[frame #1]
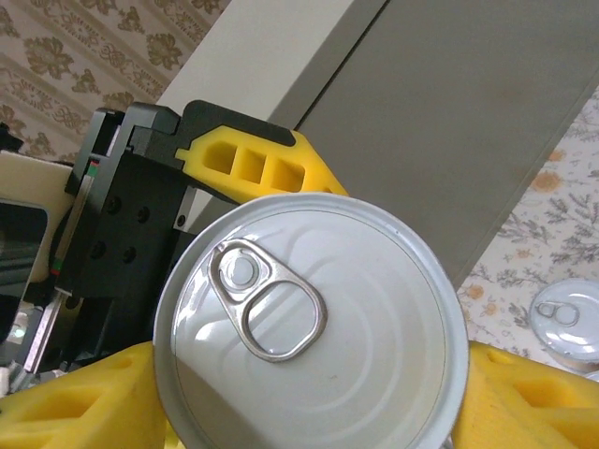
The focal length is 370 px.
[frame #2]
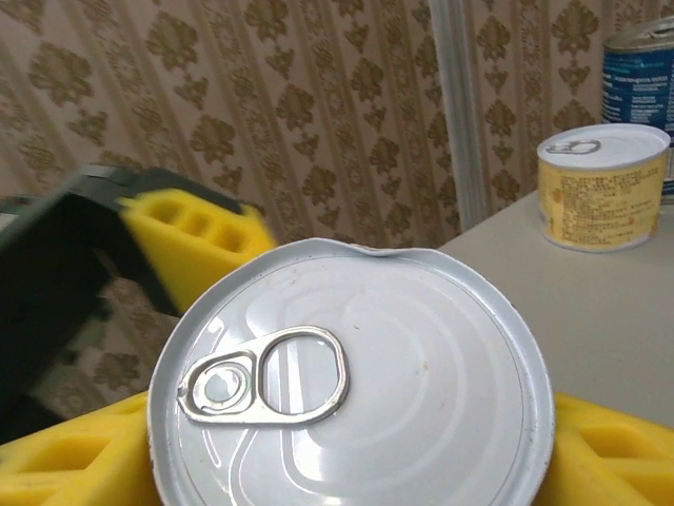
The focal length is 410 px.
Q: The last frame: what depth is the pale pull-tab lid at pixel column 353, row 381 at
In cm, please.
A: Around 7.6 cm.
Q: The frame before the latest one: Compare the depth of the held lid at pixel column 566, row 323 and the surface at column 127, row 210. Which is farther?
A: The held lid at pixel column 566, row 323 is more distant.
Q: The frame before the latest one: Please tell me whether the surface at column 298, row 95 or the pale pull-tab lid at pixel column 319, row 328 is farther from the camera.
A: My answer is the surface at column 298, row 95.
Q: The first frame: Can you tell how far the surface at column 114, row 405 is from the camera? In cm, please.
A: Depth: 7.1 cm.
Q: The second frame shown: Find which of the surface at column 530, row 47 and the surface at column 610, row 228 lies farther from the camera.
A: It would be the surface at column 530, row 47.
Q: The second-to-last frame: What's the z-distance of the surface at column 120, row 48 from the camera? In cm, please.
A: The surface at column 120, row 48 sits about 67.2 cm away.
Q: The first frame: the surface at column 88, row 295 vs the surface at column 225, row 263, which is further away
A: It's the surface at column 88, row 295.
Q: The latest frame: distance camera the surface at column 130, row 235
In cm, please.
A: It's roughly 13.8 cm from the lens.
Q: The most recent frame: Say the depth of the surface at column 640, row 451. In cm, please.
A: Somewhere near 6.6 cm.
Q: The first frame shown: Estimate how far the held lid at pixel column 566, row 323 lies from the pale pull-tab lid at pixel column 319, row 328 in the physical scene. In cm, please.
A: About 33.6 cm apart.
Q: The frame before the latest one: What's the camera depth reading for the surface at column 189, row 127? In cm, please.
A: 12.3 cm, roughly.
